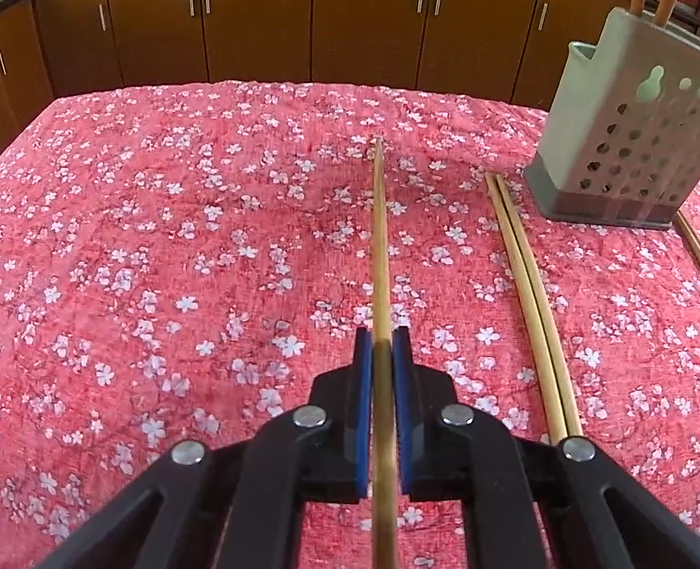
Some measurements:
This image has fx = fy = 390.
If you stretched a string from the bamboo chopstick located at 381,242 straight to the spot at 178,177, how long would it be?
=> The bamboo chopstick located at 381,242 and the spot at 178,177 are 16.4 cm apart.
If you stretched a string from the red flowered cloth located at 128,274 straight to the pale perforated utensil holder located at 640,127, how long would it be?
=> The red flowered cloth located at 128,274 and the pale perforated utensil holder located at 640,127 are 30.4 cm apart.
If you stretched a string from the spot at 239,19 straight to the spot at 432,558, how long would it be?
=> The spot at 239,19 and the spot at 432,558 are 141.0 cm apart.
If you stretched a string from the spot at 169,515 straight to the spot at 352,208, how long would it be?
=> The spot at 169,515 and the spot at 352,208 are 19.7 cm apart.
